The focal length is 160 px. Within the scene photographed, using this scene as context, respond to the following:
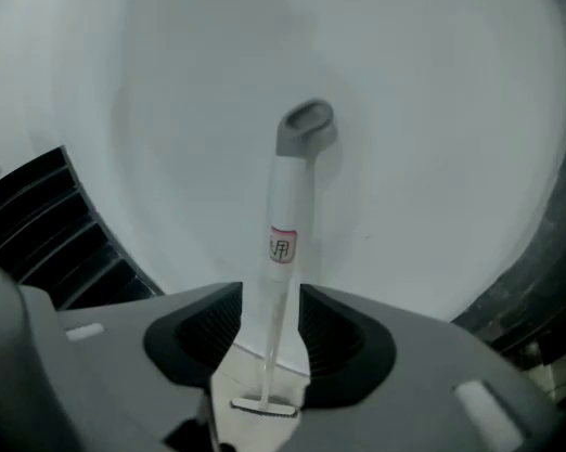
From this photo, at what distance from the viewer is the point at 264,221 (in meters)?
0.138

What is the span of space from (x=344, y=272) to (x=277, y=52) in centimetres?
17.3

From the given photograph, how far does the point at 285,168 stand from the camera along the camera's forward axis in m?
0.109

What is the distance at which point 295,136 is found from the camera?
0.100 meters

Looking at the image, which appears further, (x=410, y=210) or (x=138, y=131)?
(x=138, y=131)

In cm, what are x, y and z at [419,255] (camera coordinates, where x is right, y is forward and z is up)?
(10.3, 10.6, -2.5)

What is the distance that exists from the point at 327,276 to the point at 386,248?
2.29 inches

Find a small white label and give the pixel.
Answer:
(282, 246)

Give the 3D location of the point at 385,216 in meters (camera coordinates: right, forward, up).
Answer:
(0.069, 0.101, 0.005)

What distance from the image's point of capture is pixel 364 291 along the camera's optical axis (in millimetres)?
146

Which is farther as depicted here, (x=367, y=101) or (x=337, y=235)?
(x=337, y=235)

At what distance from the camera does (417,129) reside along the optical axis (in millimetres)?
69

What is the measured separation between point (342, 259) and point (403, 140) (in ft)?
0.319

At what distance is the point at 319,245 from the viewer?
0.131m

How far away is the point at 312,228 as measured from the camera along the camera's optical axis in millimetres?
123

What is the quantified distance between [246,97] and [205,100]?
38mm

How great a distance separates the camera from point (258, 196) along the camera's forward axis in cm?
12.6
